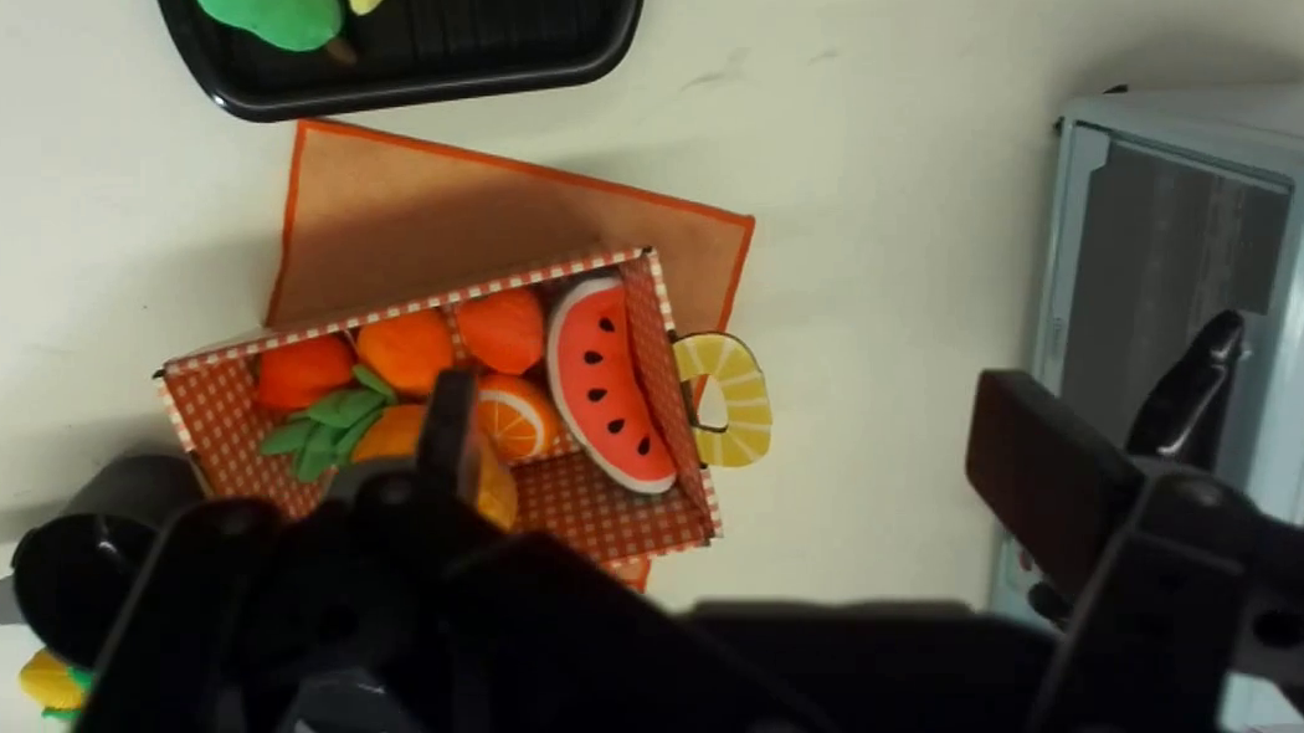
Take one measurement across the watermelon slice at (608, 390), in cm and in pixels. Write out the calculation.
True size ≈ 4.6 cm
Endpoints: (557, 405), (636, 382)
Size in the image = √((636 − 557)² + (405 − 382)²) = 82 px
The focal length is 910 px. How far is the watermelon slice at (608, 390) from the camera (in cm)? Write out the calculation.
Depth = focal length × true size ÷ size in the image = 910 × 4.6 ÷ 82 = 51.0 cm
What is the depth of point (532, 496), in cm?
55.2
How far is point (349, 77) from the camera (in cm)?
51.0
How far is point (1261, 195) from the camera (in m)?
0.371
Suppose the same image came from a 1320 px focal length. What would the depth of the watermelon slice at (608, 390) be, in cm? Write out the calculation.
Depth = focal length × true size ÷ size in the image = 1320 × 4.6 ÷ 82 = 74.0 cm
